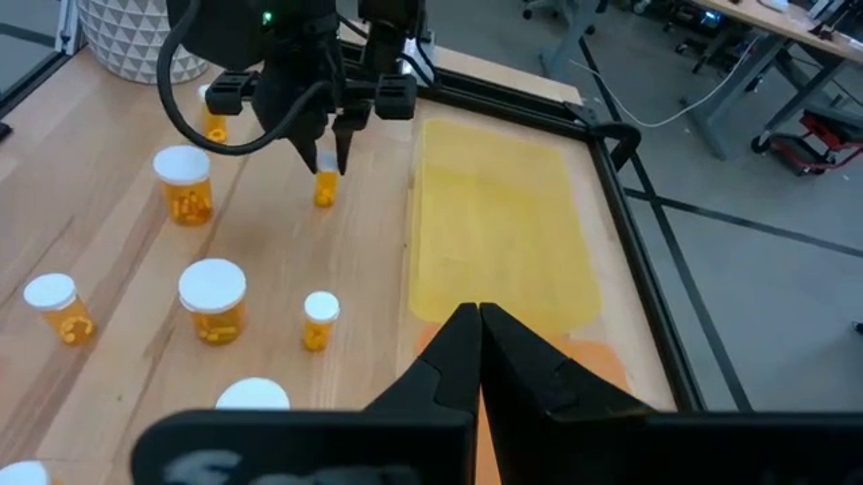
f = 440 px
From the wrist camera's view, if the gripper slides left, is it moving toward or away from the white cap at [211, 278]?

Toward

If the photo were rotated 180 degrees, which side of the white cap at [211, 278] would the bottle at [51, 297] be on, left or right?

Right

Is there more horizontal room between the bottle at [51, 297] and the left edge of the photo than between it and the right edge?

No

